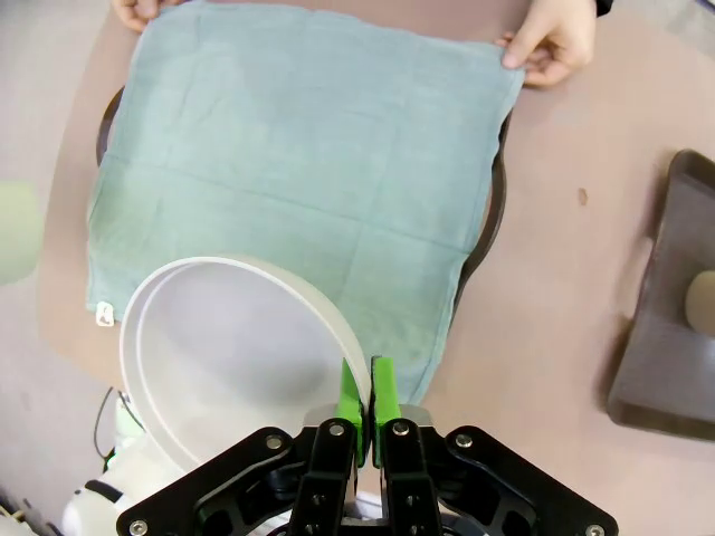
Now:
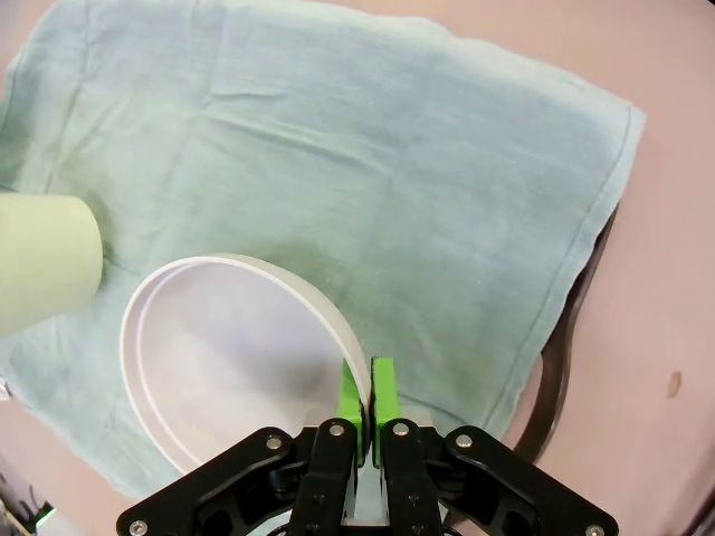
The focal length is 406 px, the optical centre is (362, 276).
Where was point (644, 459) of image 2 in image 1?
[578, 248]
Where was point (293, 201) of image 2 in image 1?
[352, 116]
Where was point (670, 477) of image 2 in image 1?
[604, 263]
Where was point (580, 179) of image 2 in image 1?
[494, 87]
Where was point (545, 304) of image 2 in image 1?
[488, 147]
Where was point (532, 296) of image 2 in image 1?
[480, 144]
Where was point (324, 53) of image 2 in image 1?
[361, 42]
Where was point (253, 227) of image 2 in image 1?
[331, 131]
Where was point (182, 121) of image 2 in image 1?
[280, 82]
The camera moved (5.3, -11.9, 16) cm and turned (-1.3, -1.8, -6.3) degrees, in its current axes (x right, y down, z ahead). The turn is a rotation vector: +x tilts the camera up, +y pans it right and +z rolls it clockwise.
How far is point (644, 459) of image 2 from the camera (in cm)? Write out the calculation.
Same point in image 1: (578, 248)
Lens distortion: too large to triangulate
Estimated depth ≈ 18.0 cm
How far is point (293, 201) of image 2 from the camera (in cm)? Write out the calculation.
Same point in image 1: (352, 116)
Lens distortion: too large to triangulate
Estimated depth ≈ 19.1 cm
